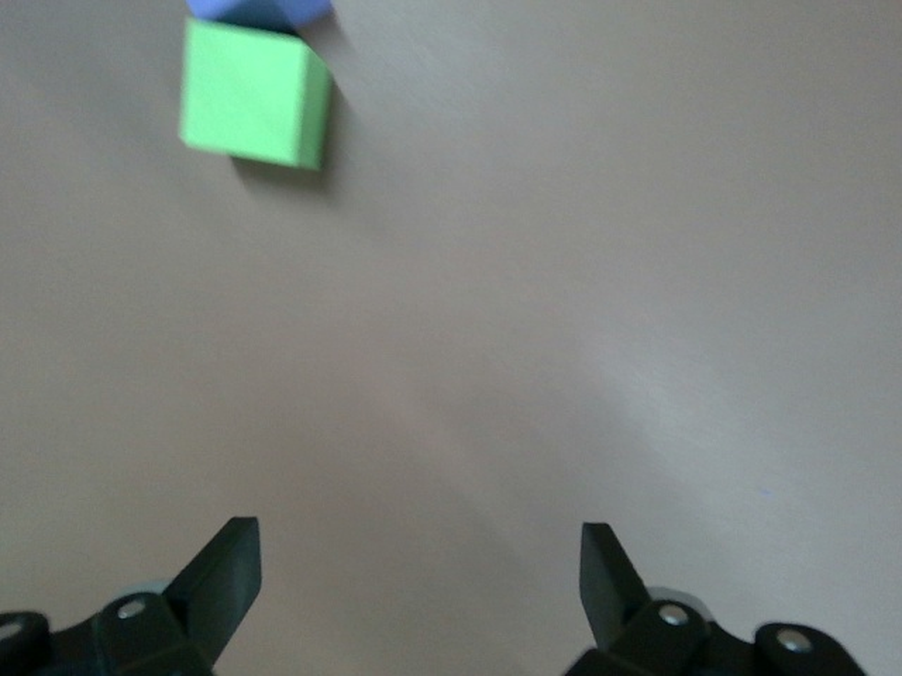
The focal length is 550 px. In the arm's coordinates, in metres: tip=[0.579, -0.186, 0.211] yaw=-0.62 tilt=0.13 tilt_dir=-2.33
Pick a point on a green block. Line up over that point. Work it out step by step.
Green block: at (255, 85)
Where the gripper would land: (446, 365)
Gap right in the image ≈ -0.092 m
Gap up in the image ≈ 0.167 m
Image right, in the arm's axes = (cos(yaw), sin(yaw)) = (cos(-0.62), sin(-0.62)) = (0.814, -0.581)
Image up, in the arm's axes = (-sin(yaw), cos(yaw)) = (0.581, 0.814)
Move = gap right × image right + gap up × image up = -0.092 × (0.814, -0.581) + 0.167 × (0.581, 0.814) = (0.022, 0.189) m
Target = tip + move = (0.579, -0.186) + (0.022, 0.189) = (0.601, 0.003) m
Length of the move = √(0.022² + 0.189²) = 0.190 m
Lined up already (within 0.02 m)? 0.190 ≥ 0.02, so no
